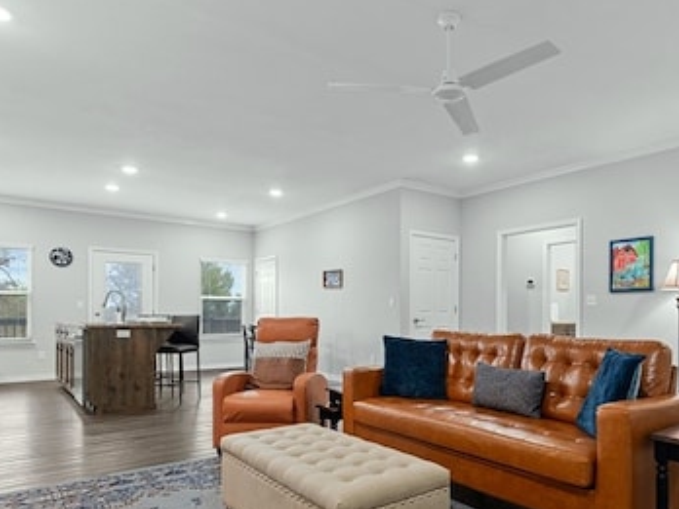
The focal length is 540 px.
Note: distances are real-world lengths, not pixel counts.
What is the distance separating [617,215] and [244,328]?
6.05 meters

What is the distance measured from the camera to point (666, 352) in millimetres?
2565

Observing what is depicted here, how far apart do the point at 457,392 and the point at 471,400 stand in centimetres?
14

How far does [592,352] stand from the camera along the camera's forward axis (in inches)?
112

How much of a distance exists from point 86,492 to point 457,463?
2.16m

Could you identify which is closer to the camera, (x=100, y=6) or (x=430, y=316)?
(x=100, y=6)

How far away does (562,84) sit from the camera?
13.2ft

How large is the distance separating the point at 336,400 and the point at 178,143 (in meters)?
3.36

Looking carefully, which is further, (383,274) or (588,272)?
(383,274)

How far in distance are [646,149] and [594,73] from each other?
6.54ft

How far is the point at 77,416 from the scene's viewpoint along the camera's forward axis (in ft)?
18.4

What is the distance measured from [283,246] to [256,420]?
20.0 feet

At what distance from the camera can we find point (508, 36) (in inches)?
132

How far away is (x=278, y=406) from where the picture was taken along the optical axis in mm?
3717

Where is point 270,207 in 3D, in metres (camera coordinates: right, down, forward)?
(-1.05, -0.70, 8.91)

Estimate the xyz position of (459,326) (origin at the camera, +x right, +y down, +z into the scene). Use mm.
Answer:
(1709, 1029, 7301)

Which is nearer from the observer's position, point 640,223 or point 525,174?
point 640,223

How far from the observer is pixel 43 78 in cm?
440

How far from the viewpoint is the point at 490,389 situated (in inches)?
123

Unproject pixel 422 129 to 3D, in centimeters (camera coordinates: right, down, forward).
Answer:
(81, -115, 513)

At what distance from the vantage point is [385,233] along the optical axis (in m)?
7.21

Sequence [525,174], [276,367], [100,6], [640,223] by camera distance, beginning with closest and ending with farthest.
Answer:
[100,6] < [276,367] < [640,223] < [525,174]

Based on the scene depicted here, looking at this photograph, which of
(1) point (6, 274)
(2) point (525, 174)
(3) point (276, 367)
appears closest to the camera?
(3) point (276, 367)
